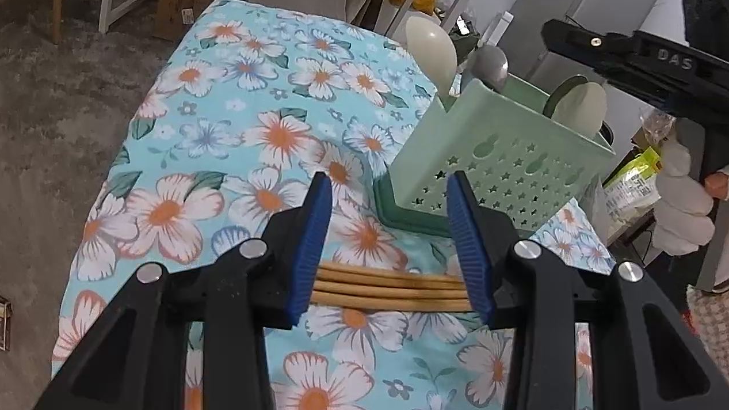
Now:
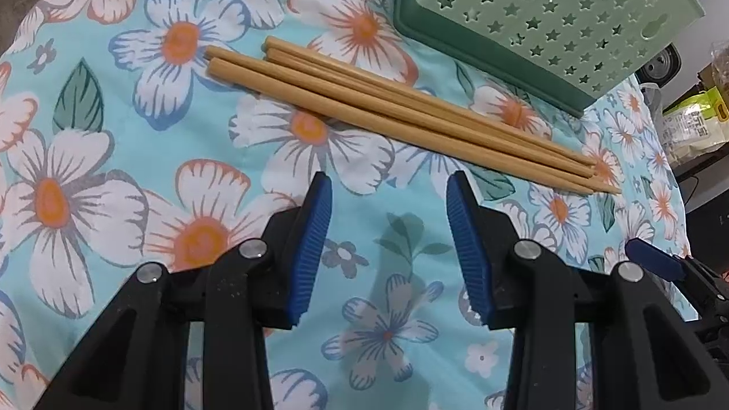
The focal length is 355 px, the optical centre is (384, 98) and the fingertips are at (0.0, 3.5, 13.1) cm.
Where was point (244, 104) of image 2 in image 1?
[310, 312]
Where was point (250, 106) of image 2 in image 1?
[314, 313]
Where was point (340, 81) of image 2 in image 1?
[363, 282]
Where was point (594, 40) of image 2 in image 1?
[528, 198]
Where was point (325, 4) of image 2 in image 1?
[338, 225]
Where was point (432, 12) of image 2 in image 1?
[408, 209]
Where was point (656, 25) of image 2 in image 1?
[575, 176]
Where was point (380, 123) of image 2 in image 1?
[395, 303]
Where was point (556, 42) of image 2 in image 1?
[499, 208]
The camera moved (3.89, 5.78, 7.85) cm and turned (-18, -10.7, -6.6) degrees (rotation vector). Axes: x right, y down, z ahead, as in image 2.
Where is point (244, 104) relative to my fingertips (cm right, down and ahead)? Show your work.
Match in image 1: (310, 312)
Lens distortion: too large to triangulate
Depth by eye ≈ 13.5 cm
Right of the camera ≈ -5.6 cm
Down from the camera ≈ 0.2 cm
From the fingertips = (right, down, depth) − fingertips = (-5.6, 0.2, 13.5) − (0.0, 3.5, 13.1) = (-5.6, -3.3, 0.4) cm
Between the fingers? no
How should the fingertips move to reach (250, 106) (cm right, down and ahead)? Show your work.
Match in image 1: (314, 313)
Lens distortion: too large to triangulate
Depth by eye ≈ 13.5 cm
Right of the camera ≈ -5.4 cm
Down from the camera ≈ 0.3 cm
From the fingertips = (right, down, depth) − fingertips = (-5.4, 0.3, 13.5) − (0.0, 3.5, 13.1) = (-5.4, -3.2, 0.4) cm
Between the fingers? no
